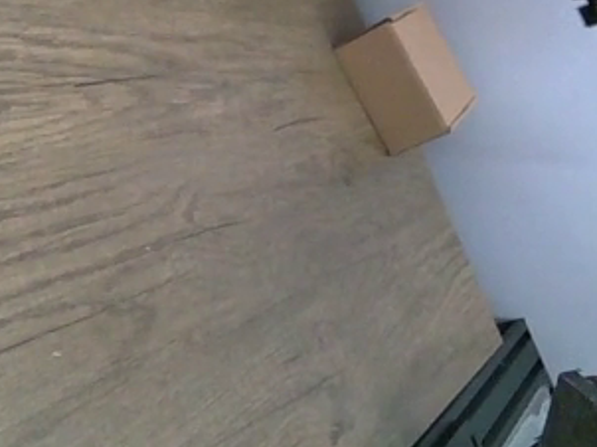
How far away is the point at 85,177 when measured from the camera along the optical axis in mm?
412

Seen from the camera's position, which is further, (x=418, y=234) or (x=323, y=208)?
(x=418, y=234)

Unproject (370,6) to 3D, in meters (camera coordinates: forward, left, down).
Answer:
(0.810, -0.075, -0.226)

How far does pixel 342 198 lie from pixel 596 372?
1.183 feet

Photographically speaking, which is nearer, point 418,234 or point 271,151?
point 271,151

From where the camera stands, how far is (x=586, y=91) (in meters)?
0.763

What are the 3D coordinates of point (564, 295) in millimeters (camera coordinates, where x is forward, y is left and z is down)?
(821, -259, 69)

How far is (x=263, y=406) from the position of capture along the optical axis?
0.475 m

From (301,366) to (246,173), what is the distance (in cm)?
13.3

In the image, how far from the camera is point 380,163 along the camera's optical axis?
70.8 centimetres

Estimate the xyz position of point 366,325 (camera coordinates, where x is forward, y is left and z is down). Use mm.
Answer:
(599, -48, 74)

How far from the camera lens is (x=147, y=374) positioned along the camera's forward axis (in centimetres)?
40.7

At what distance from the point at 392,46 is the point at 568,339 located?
35.7 cm

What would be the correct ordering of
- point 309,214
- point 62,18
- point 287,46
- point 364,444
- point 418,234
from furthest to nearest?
point 418,234
point 287,46
point 309,214
point 364,444
point 62,18

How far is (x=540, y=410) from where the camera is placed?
2.611 feet

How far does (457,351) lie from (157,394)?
0.362m

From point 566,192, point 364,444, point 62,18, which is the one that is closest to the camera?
point 62,18

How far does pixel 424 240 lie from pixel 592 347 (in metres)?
0.226

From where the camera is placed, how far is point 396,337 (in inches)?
24.78

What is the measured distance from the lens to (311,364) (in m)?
0.527

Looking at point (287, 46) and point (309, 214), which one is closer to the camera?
point (309, 214)

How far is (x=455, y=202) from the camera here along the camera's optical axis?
33.30 inches

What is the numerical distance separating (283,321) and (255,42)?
0.733ft
